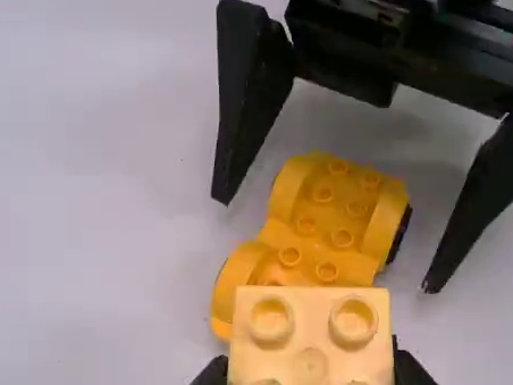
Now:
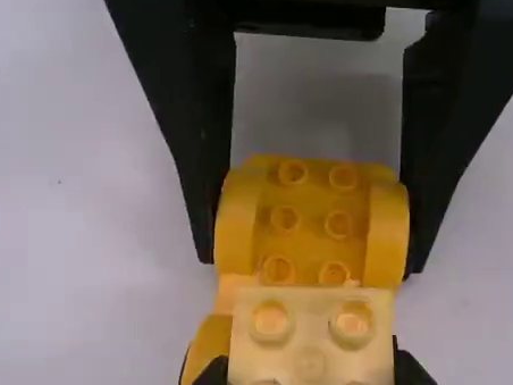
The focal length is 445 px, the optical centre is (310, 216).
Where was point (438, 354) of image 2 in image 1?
[454, 288]
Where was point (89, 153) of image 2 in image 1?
[193, 142]
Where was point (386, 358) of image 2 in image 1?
on the gripper
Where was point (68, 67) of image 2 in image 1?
[177, 83]
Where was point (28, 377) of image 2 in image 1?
[151, 291]
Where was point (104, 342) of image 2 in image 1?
[208, 269]
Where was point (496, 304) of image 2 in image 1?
[495, 257]
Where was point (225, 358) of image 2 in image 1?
on the gripper
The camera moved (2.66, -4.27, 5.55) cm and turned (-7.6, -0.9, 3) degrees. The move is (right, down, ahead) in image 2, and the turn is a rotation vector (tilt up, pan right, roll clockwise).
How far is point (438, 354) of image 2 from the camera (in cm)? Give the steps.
In image 1: (454, 288)
Lens distortion: small
Corrected for the turn = (454, 288) rotated by (7.6, 0.9, -3) degrees = (462, 221)
Shift in y = 221 - 354 = -133 px
Pixels from centre = 221 - 216 = 5 px
Depth = (focal length * move down - pixels from centre * move ahead) / shift = (445 * (-4.27) - 5 * 5.55) / (-133) = (-1900.15 - 27.75) / (-133) = -1927.9 / (-133) = 14.5 cm
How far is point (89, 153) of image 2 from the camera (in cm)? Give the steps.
In image 1: (193, 142)
Lens distortion: small
Corrected for the turn = (193, 142) rotated by (7.6, 0.9, -3) degrees = (192, 86)
Shift in x = 192 - 89 = 103 px
Pixels from centre = 192 - 310 = -118 px
Depth = (focal length * move right - pixels from centre * move ahead) / shift = (445 * 2.66 - (-118) * 5.55) / 103 = (1183.7 - (-654.9)) / 103 = 1838.6 / 103 = 17.9 cm
